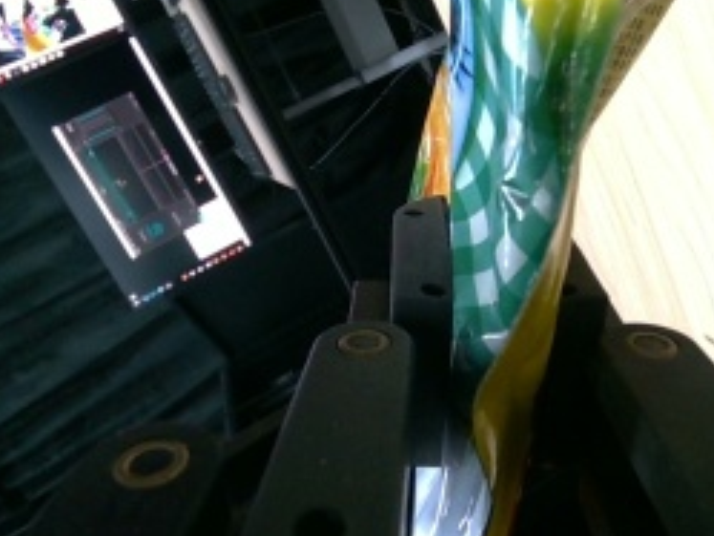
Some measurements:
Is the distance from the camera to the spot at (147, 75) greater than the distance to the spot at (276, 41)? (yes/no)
No.

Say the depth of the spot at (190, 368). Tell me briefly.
2.53 m or so.

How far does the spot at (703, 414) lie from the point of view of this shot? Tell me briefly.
0.06 m or so.

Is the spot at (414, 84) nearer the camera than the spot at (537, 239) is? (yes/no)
No.

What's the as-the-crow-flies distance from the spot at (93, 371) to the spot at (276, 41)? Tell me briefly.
Straight line: 1.40 m.

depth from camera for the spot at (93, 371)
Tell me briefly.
Somewhere near 2.48 m.

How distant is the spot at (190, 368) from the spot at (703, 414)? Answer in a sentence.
I get 2.59 m.

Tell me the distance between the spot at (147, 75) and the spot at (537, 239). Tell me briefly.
1.90 m or so.

